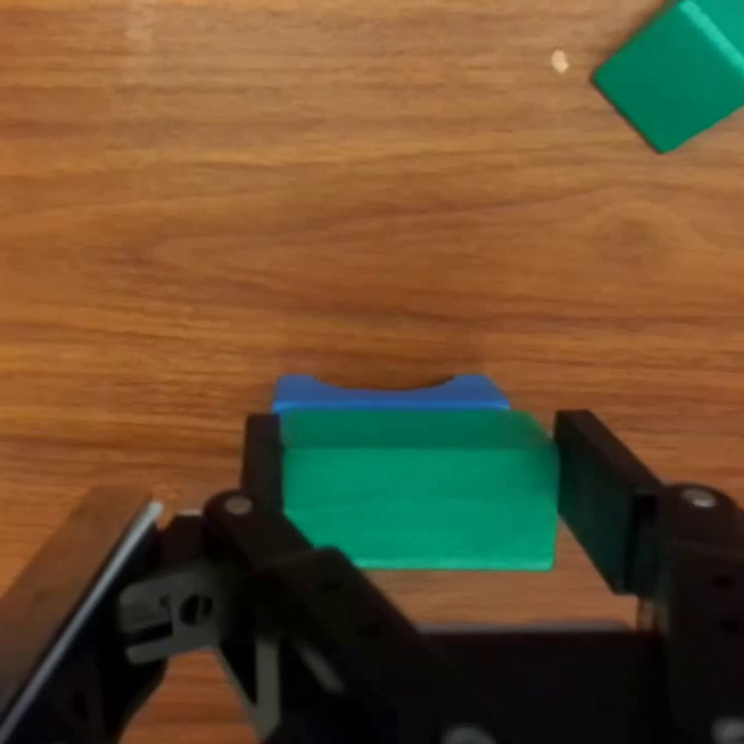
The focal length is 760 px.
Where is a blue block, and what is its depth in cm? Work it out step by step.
Position in the image: (391, 397)
Endpoints: (273, 394), (500, 390)
Apparent size = sqrt((500 - 273)^2 + (394 - 390)^2) = 227 px
Physical size: about 6.0 cm
Depth = focal length * physical size / apparent size = 760 * 6.0 / 227 = 20.1 cm
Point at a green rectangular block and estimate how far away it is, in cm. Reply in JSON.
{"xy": [422, 496], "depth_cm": 16.4}
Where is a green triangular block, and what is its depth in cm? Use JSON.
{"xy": [689, 73], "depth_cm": 18.0}
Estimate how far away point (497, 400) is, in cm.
19.2
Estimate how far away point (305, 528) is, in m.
0.164
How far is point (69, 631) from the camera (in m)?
0.091
